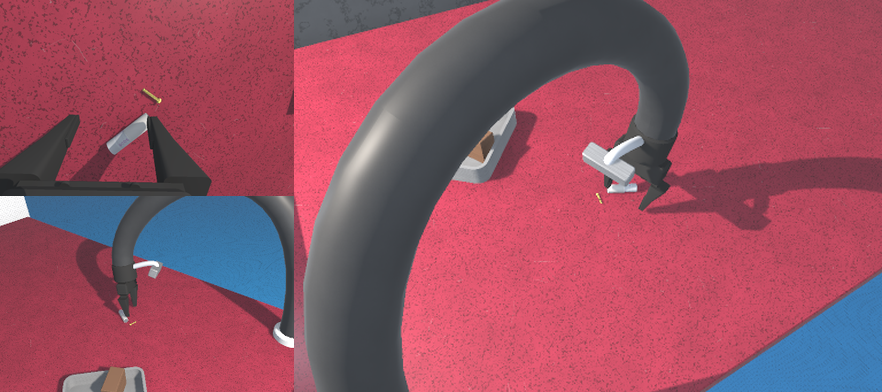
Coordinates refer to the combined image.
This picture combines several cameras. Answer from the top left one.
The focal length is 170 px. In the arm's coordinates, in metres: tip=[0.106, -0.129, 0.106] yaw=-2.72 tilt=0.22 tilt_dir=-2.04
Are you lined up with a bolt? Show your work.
Bolt: at (152, 95)
Spot straight below the gripper: (112, 111)
Error right in the picture ≈ 0.039 m
Error up in the picture ≈ 0.016 m
Picture right, in the arm's axes = (cos(yaw), sin(yaw)) = (cos(-2.72), sin(-2.72)) = (-0.912, -0.409)
Picture up, in the arm's axes = (-sin(yaw), cos(yaw)) = (0.409, -0.912)
Move = error right · picture right + error up · picture up = 0.039 · (-0.912, -0.409) + 0.016 · (0.409, -0.912) = (-0.029, -0.031) m
Target = tip + move = (0.106, -0.129) + (-0.029, -0.031) = (0.077, -0.160) m
Distance to move = √((-0.029)² + (-0.031)²) = 0.042 m
Lined up (within 0.02 m)? 0.042 ≥ 0.02, so no
